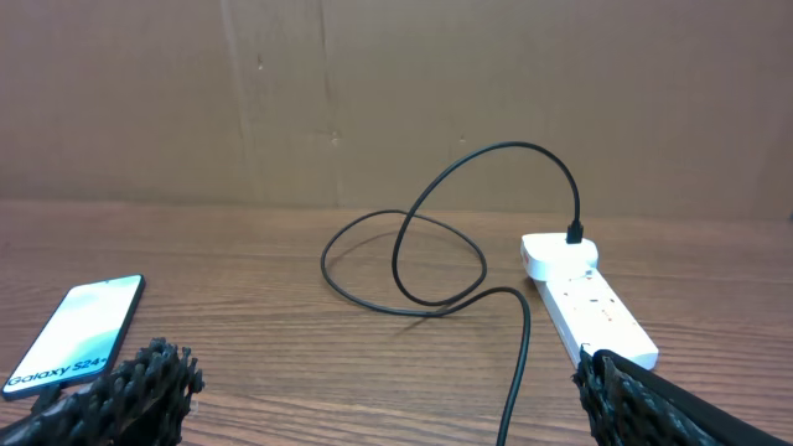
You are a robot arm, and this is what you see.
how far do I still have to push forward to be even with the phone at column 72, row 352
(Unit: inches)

7.9

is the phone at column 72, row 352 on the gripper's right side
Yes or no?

No

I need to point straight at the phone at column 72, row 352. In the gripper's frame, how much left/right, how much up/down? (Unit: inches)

11.3 to the left and 7.2 down

